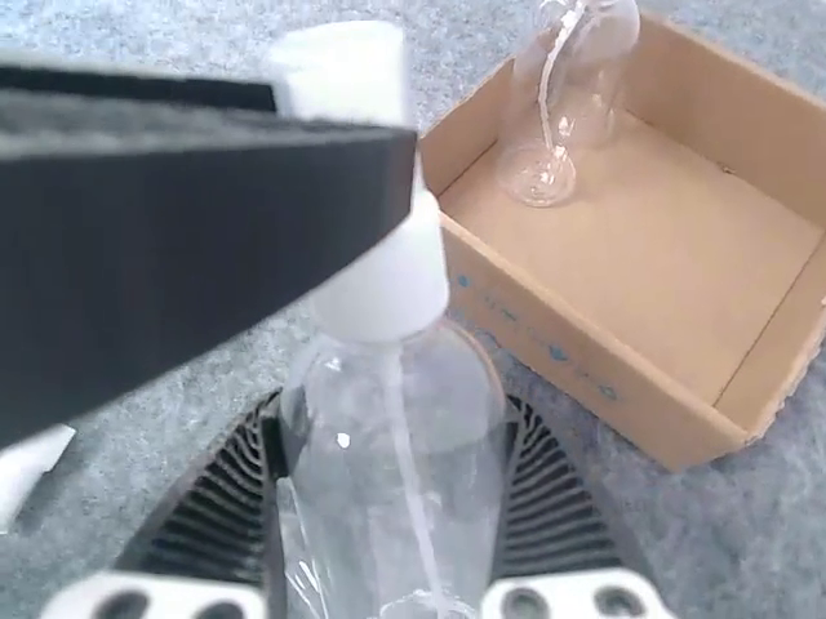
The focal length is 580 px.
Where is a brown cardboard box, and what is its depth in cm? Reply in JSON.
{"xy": [661, 295], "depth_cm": 27.1}
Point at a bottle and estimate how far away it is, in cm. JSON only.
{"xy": [394, 399], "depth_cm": 10.6}
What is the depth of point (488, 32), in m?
0.367
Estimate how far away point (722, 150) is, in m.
0.302
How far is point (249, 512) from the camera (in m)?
0.095
